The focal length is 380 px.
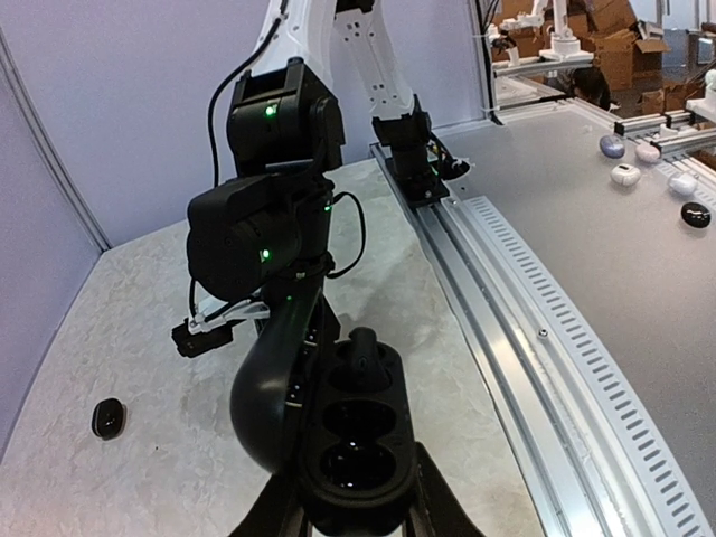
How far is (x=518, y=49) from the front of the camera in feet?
3.735

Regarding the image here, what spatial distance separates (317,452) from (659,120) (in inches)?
36.62

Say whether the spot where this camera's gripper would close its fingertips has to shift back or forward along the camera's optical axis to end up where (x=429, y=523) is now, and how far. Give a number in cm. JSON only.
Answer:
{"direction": "back", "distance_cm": 3.4}

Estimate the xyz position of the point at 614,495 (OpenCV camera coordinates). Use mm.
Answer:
(202, 180, 210)

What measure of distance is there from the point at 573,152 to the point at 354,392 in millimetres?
704

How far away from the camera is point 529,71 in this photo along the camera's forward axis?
1.086m

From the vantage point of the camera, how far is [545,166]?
598 millimetres

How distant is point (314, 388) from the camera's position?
90 millimetres

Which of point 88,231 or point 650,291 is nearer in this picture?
point 650,291

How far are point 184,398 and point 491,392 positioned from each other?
340 mm

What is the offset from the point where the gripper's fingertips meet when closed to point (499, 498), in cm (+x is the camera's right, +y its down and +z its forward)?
(11.2, 13.0, 15.1)

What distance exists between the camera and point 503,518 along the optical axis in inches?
9.08

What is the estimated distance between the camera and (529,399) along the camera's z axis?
303mm

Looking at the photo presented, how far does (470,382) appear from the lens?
33.6 cm

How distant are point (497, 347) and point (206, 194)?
0.297 meters

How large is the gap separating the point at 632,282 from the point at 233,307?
426 millimetres

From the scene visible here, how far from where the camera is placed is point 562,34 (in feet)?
3.389

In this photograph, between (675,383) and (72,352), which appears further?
(72,352)

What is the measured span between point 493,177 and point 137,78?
742mm

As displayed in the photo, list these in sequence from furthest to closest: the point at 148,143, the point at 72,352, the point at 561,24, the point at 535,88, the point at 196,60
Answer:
1. the point at 561,24
2. the point at 535,88
3. the point at 148,143
4. the point at 196,60
5. the point at 72,352

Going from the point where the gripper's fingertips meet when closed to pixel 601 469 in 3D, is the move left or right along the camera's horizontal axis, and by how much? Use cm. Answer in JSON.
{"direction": "right", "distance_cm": 19.7}

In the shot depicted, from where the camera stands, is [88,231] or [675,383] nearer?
[675,383]

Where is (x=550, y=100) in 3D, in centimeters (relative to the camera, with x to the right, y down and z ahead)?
(51.1, -42.6, 84.3)

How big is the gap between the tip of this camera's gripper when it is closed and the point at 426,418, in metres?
0.251

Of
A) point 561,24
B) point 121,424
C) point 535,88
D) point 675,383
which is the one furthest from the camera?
point 561,24

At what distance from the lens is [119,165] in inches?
29.94

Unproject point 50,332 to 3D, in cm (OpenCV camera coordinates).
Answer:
(-62.5, 14.2, 60.4)
